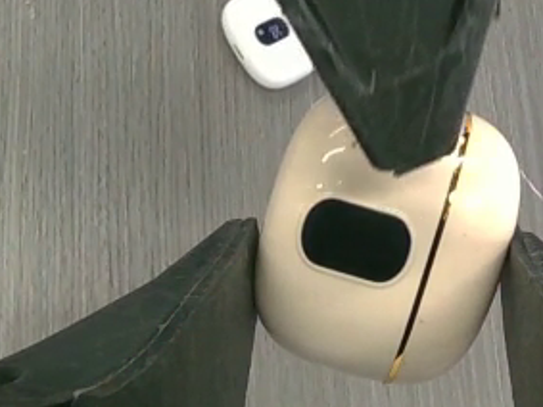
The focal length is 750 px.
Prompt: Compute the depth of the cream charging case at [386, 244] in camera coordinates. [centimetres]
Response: 12.8 cm.

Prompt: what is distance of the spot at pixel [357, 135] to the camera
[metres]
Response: 0.104 m.

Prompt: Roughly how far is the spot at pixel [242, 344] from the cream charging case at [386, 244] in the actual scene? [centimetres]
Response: 3.1 cm.

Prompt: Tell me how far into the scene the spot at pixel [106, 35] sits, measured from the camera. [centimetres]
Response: 37.6 cm.

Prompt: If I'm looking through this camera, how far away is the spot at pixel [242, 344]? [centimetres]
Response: 13.6 cm.

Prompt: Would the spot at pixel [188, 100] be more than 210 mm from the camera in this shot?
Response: Yes.

